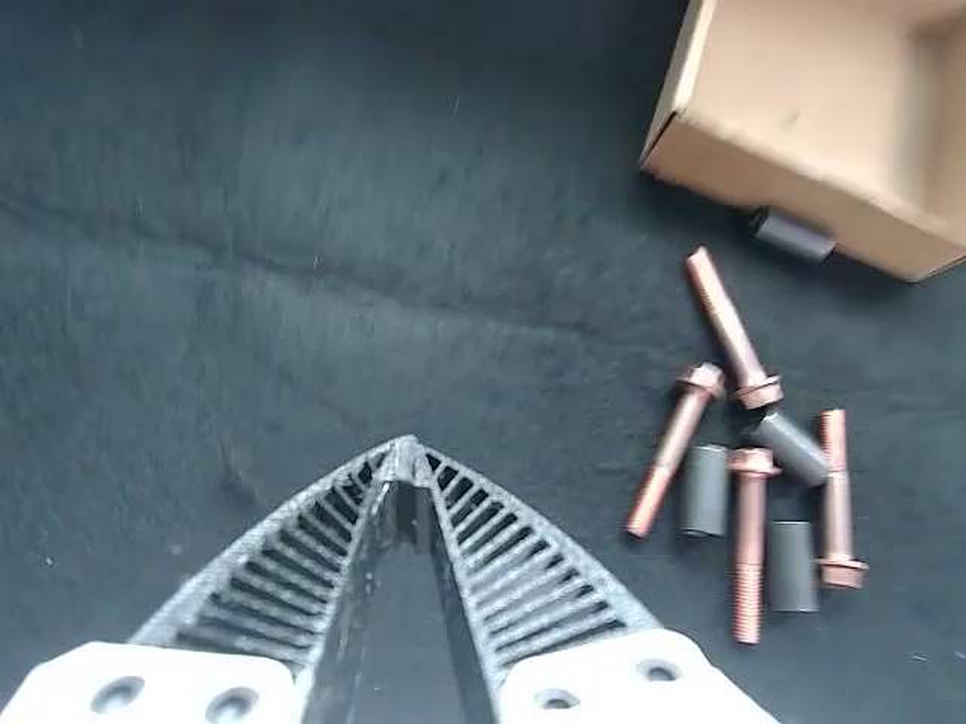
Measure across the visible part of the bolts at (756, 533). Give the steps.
Physical span ~ 7.0 cm
Edge pixels: (754, 448), (759, 638)
Apparent span = sqrt((759 - 754)**2 + (638 - 448)**2) = 190 px
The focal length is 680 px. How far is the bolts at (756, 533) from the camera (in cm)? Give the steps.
Distance = focal length * physical span / apparent span = 680 * 7.0 / 190 = 25.1 cm
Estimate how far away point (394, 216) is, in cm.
27.5
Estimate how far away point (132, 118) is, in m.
0.27
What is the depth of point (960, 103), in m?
0.31
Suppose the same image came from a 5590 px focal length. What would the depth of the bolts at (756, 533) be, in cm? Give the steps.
Distance = focal length * physical span / apparent span = 5590 * 7.0 / 190 = 205.9 cm
